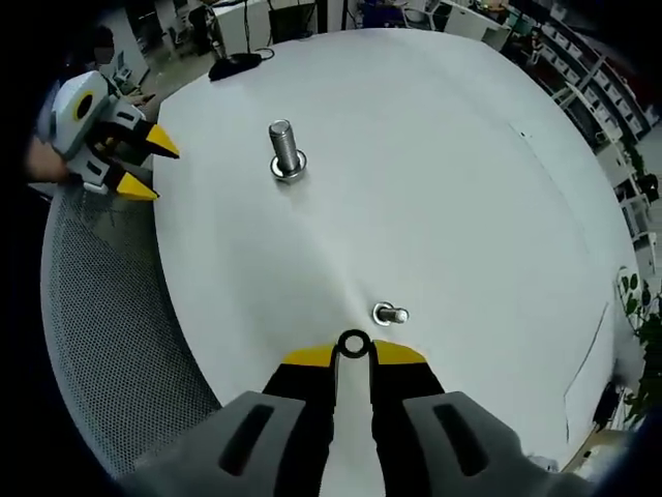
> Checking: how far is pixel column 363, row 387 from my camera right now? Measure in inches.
approximately 6.5 inches
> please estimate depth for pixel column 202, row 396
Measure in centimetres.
approximately 15.4 centimetres
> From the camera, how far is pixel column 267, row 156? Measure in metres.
approximately 0.226 metres
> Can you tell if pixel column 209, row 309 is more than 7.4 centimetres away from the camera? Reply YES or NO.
YES
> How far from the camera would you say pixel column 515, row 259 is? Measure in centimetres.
approximately 20.3 centimetres
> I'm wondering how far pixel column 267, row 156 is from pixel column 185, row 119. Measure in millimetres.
approximately 223 millimetres
